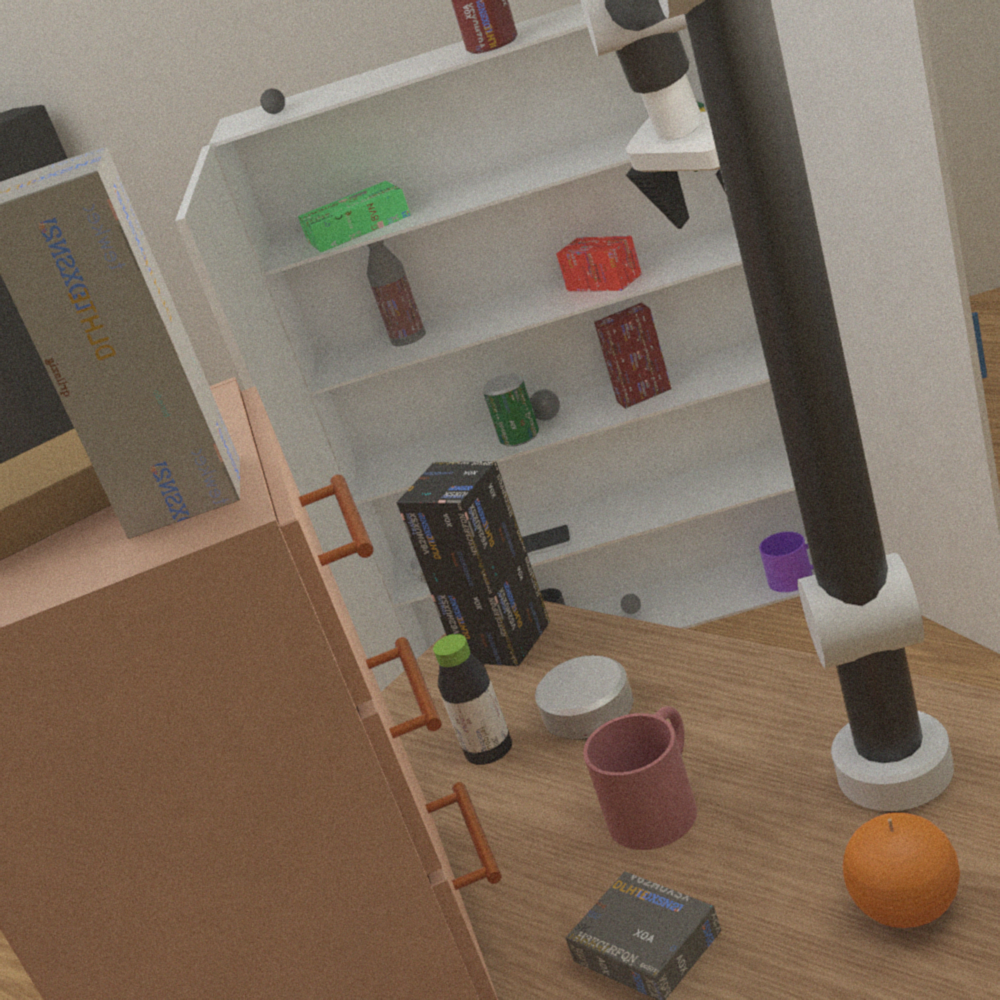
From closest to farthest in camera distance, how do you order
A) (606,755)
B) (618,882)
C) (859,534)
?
(859,534) → (618,882) → (606,755)

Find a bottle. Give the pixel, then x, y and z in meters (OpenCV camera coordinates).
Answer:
(471, 702), at (-0.025, 0.177, 1.304)

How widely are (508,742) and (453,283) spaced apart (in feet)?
4.612

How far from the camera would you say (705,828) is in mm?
1181

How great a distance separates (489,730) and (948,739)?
39.7cm

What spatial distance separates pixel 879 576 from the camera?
1.062 meters

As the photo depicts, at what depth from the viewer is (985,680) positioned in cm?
239.6

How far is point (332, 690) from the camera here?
912 mm

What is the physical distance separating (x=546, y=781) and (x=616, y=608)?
1.605m

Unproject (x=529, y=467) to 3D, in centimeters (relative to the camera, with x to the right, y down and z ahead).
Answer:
(5.5, -6.1, 278.3)

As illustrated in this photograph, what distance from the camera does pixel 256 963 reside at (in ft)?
3.211

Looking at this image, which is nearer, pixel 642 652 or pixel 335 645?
pixel 335 645

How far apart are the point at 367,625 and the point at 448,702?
1073 millimetres

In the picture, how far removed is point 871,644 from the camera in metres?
1.073

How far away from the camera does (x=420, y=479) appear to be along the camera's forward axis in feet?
4.699

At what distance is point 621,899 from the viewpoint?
3.617 feet

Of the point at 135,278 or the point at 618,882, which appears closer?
the point at 135,278

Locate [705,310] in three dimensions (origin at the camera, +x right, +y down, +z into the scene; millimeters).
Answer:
(368, -339, 2664)
